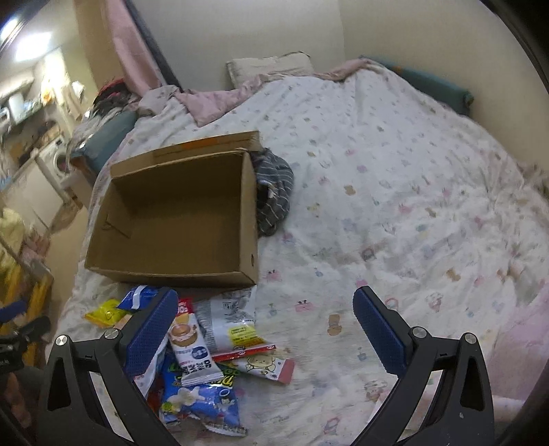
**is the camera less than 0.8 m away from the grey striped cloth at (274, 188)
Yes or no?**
Yes

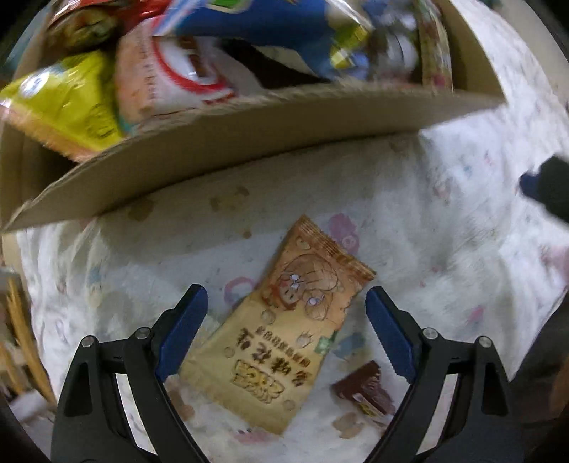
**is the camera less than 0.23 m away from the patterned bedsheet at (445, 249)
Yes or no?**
Yes

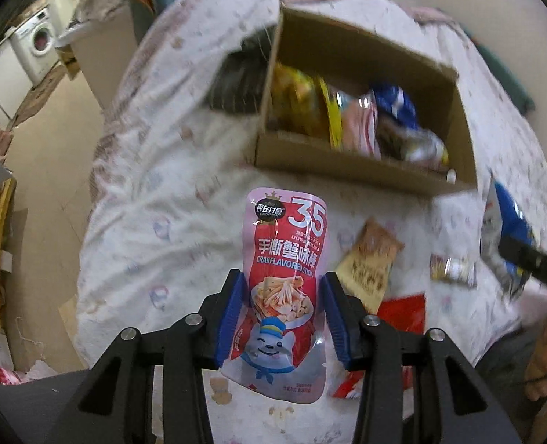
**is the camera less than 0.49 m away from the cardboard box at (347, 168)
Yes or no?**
Yes

